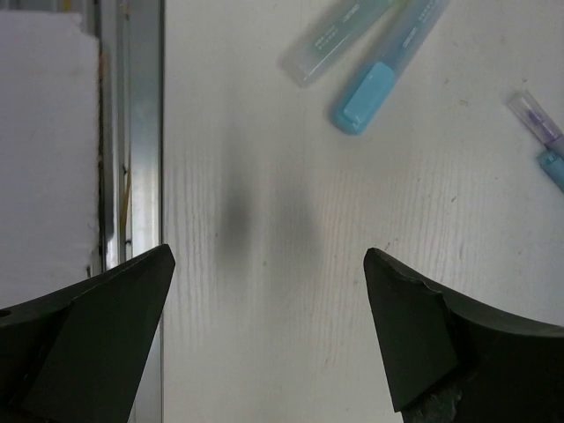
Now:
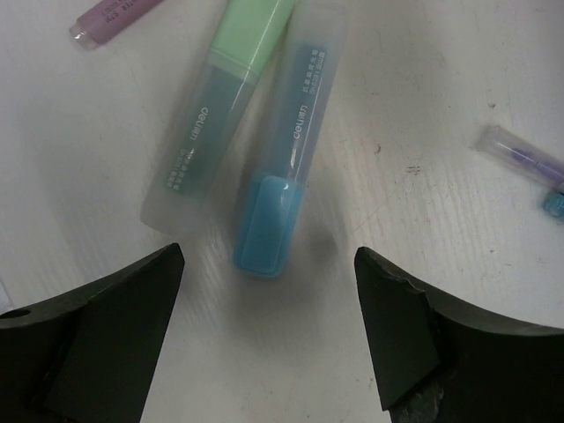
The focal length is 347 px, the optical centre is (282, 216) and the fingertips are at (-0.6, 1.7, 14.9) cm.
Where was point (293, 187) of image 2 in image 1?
[391, 76]
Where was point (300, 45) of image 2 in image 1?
out of view
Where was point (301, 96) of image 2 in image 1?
[416, 21]
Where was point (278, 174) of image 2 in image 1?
[386, 64]
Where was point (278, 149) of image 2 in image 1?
[392, 49]
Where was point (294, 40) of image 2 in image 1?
out of view
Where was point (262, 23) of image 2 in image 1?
out of view
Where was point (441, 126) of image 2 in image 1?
[489, 81]
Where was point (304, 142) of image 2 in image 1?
[407, 51]
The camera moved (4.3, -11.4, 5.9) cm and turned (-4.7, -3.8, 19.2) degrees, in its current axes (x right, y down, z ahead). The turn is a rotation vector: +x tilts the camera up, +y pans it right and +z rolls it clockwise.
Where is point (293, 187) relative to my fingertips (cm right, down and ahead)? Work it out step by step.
In image 1: (391, 76)
Lens distortion: small
Corrected for the turn = (391, 76) rotated by (4.7, 3.8, -19.2) degrees = (361, 5)
Shift in y = 5 − 187 = -182 px
Pixels from centre = 5 − 216 = -211 px
Depth = (focal length × move down − pixels from centre × move ahead) ÷ shift = (347 × (-11.4) − (-211) × 5.9) ÷ (-182) = (-3955.8 − (-1244.9)) ÷ (-182) = -2710.9 ÷ (-182) = 14.9 cm
Right of the camera = (x − centre x) × depth ÷ focal length = (293 − 282) × 14.9 ÷ 347 = 0.5 cm
Down from the camera = (y − centre y) × depth ÷ focal length = (187 − 216) × 14.9 ÷ 347 = -1.2 cm
Offset = (right, down, depth) − fingertips = (0.5, -1.2, 14.9) − (-0.6, 1.7, 14.9) = (1.1, -2.9, 0.0) cm
Between the fingers? no
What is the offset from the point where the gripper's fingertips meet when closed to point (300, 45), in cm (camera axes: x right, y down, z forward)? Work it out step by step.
In image 1: out of view, so can't triangulate
Depth by eye ≈ 14.2 cm
Right of the camera = (x − centre x) × depth ÷ focal length = (300 − 282) × 14.2 ÷ 347 = 0.7 cm
Down from the camera = (y − centre y) × depth ÷ focal length = (45 − 216) × 14.2 ÷ 347 = -7.0 cm
Offset = (right, down, depth) − fingertips = (0.7, -7.0, 14.2) − (-0.6, 1.7, 14.9) = (1.3, -8.7, -0.7) cm
Between the fingers? no
